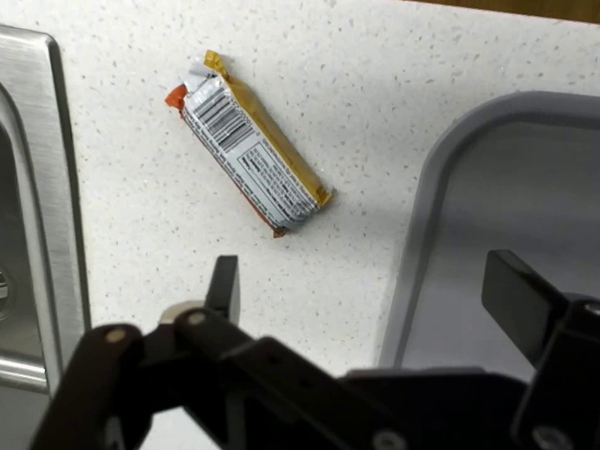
the spot at column 67, row 77 range from camera ... 28.8cm
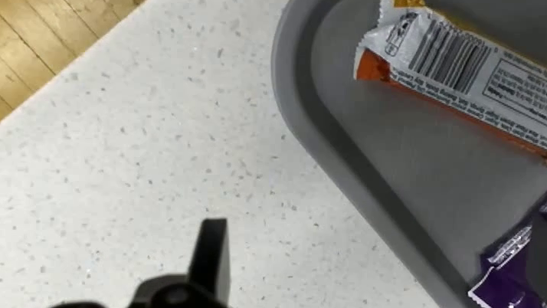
the spot at column 364, row 286 range from camera ... 32.9cm
